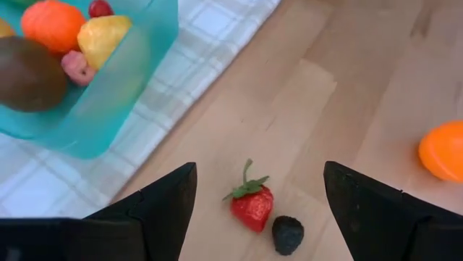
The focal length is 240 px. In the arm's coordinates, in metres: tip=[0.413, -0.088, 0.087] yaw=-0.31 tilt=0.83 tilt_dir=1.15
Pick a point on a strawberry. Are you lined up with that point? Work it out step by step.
Strawberry: at (252, 206)
Going straight down, the gripper lands at: (235, 202)
Error right in the image: about 0.011 m
Error up in the image: about -0.004 m
Image right, in the arm's axes = (cos(yaw), sin(yaw)) = (cos(-0.31), sin(-0.31)) = (0.952, -0.305)
Image up, in the arm's axes = (-sin(yaw), cos(yaw)) = (0.305, 0.952)
Move = error right * image right + error up * image up = 0.011 * (0.952, -0.305) + (-0.004) * (0.305, 0.952) = (0.009, -0.007) m
New position = tip + move = (0.413, -0.088) + (0.009, -0.007) = (0.422, -0.095) m
Length of the move = sqrt(0.009^2 + (-0.007)^2) = 0.011 m
Lined up (within 0.02 m)? 0.011 < 0.02, so yes
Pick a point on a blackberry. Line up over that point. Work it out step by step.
Blackberry: at (287, 234)
Going straight down, the gripper lands at: (235, 202)
Error right in the image: about 0.038 m
Error up in the image: about -0.021 m
Image right, in the arm's axes = (cos(yaw), sin(yaw)) = (cos(-0.31), sin(-0.31)) = (0.952, -0.305)
Image up, in the arm's axes = (-sin(yaw), cos(yaw)) = (0.305, 0.952)
Move = error right * image right + error up * image up = 0.038 * (0.952, -0.305) + (-0.021) * (0.305, 0.952) = (0.030, -0.032) m
New position = tip + move = (0.413, -0.088) + (0.030, -0.032) = (0.443, -0.120) m
Length of the move = sqrt(0.030^2 + (-0.032)^2) = 0.044 m
Lined up to begin with (within 0.02 m)? 0.044 >= 0.02, so no
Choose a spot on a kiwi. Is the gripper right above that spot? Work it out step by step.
Kiwi: at (27, 72)
Going straight down, the gripper lands at: (235, 202)
Error right in the image: about -0.160 m
Error up in the image: about 0.085 m
Image right, in the arm's axes = (cos(yaw), sin(yaw)) = (cos(-0.31), sin(-0.31)) = (0.952, -0.305)
Image up, in the arm's axes = (-sin(yaw), cos(yaw)) = (0.305, 0.952)
Move = error right * image right + error up * image up = -0.160 * (0.952, -0.305) + 0.085 * (0.305, 0.952) = (-0.126, 0.130) m
New position = tip + move = (0.413, -0.088) + (-0.126, 0.130) = (0.287, 0.042) m
Length of the move = sqrt((-0.126)^2 + 0.130^2) = 0.181 m
Lined up (within 0.02 m)? 0.181 >= 0.02, so no
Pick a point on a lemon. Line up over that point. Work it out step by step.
Lemon: at (103, 38)
Going straight down, the gripper lands at: (235, 202)
Error right in the image: about -0.113 m
Error up in the image: about 0.121 m
Image right, in the arm's axes = (cos(yaw), sin(yaw)) = (cos(-0.31), sin(-0.31)) = (0.952, -0.305)
Image up, in the arm's axes = (-sin(yaw), cos(yaw)) = (0.305, 0.952)
Move = error right * image right + error up * image up = -0.113 * (0.952, -0.305) + 0.121 * (0.305, 0.952) = (-0.071, 0.150) m
New position = tip + move = (0.413, -0.088) + (-0.071, 0.150) = (0.342, 0.062) m
Length of the move = sqrt((-0.071)^2 + 0.150^2) = 0.166 m
Lined up to begin with (within 0.02 m)? 0.166 >= 0.02, so no
